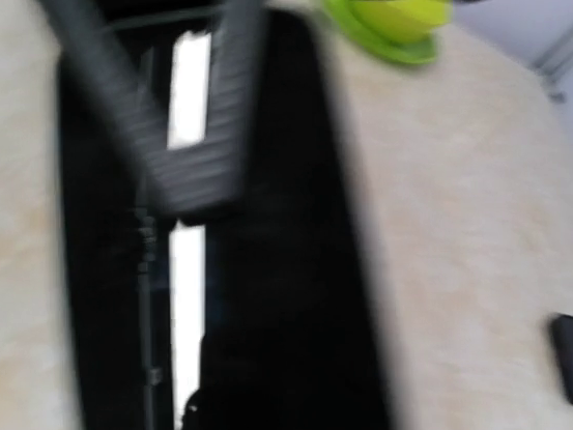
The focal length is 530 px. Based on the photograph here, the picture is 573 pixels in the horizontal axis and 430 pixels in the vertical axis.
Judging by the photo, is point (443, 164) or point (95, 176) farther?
point (443, 164)

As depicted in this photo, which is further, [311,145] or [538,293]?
[538,293]

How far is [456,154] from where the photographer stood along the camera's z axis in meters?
0.453

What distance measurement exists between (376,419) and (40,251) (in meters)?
0.183

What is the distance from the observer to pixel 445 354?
1.046 feet

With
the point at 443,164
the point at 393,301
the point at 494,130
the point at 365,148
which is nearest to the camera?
the point at 393,301

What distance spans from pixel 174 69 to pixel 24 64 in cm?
21.0

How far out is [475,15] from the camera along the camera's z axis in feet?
2.319

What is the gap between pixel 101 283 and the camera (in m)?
0.104

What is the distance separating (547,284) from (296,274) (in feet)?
1.246

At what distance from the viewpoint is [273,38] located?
4.92 inches

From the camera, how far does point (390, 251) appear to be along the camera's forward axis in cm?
34.4

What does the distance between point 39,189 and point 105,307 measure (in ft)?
0.555

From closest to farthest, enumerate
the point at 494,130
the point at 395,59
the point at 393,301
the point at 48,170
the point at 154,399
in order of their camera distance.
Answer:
the point at 154,399, the point at 48,170, the point at 393,301, the point at 395,59, the point at 494,130

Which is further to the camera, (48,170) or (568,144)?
(568,144)

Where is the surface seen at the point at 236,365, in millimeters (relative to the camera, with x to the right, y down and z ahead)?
(-10, 30, 104)

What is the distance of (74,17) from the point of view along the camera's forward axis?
10.7 cm

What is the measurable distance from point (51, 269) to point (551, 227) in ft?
1.435

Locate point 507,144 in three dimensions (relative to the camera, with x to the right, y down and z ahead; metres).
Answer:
(0.227, -0.073, 0.518)

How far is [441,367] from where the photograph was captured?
31.2 cm

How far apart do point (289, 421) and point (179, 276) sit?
3.7 cm

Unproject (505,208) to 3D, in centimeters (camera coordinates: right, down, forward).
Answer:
(19.3, -0.5, 44.7)

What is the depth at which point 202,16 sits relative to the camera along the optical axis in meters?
0.128
